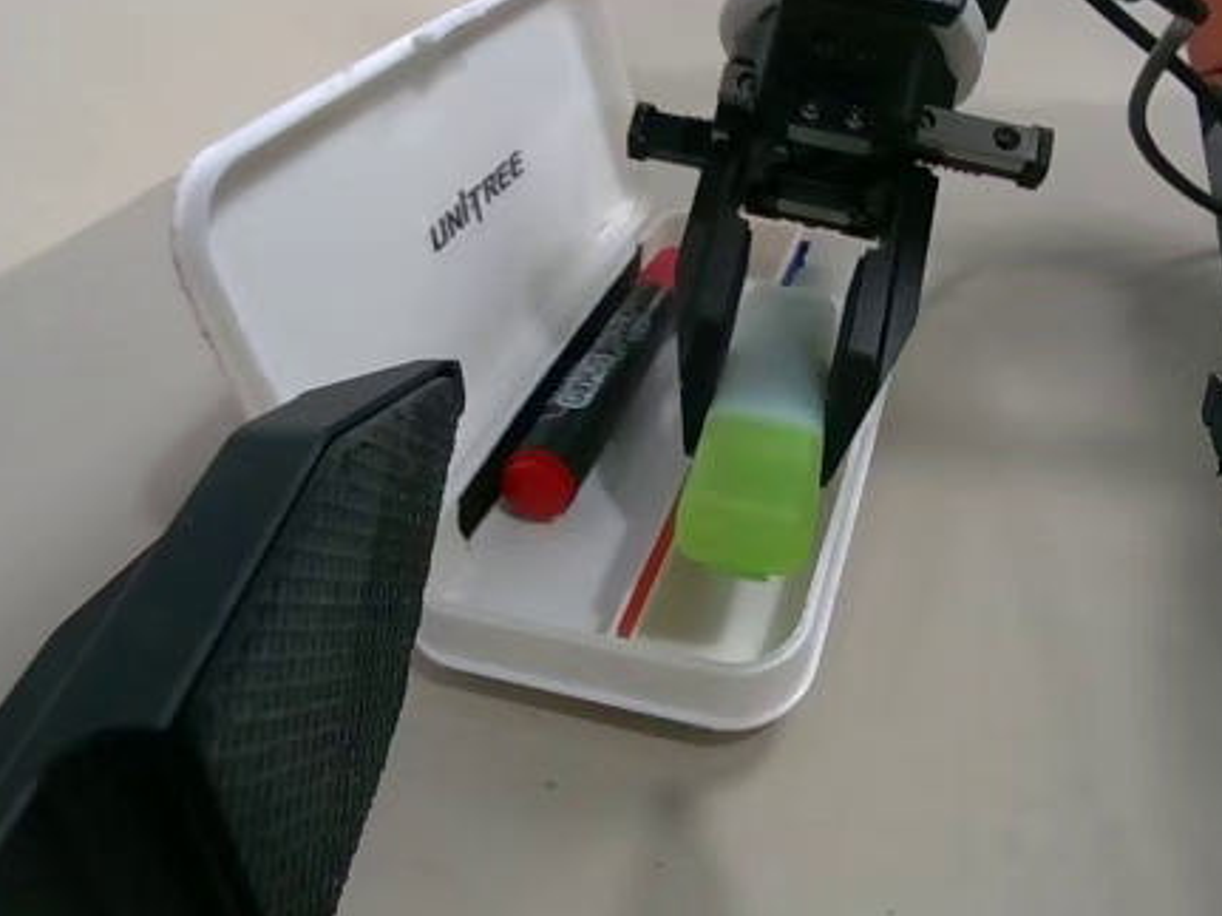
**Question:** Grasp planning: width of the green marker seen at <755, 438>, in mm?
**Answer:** About 25 mm, judging by the image.

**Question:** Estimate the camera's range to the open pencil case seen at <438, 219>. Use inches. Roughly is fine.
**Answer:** It's roughly 9 in from the lens.

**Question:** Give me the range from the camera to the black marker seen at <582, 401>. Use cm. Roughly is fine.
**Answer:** 25 cm or so.

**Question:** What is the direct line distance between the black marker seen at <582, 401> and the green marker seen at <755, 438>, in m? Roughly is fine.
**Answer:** approx 0.05 m

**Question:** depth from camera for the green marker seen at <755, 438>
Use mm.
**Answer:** I'd estimate 229 mm.

